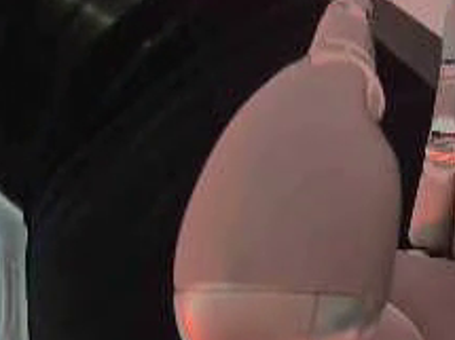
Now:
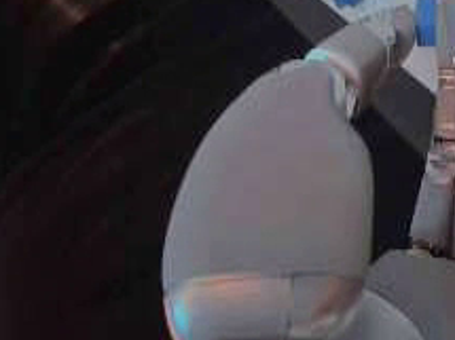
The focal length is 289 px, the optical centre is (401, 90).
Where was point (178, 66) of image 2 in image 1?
[219, 52]
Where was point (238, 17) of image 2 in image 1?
[272, 2]
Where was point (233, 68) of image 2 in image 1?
[272, 49]
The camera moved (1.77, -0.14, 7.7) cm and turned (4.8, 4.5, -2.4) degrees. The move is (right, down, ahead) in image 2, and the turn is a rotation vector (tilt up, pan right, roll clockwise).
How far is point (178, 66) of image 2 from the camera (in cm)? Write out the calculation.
In image 1: (219, 52)
Lens distortion: too large to triangulate
Depth ≈ 78.8 cm
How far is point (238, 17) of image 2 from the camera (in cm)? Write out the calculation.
In image 1: (272, 2)
Lens distortion: too large to triangulate
Depth ≈ 90.9 cm
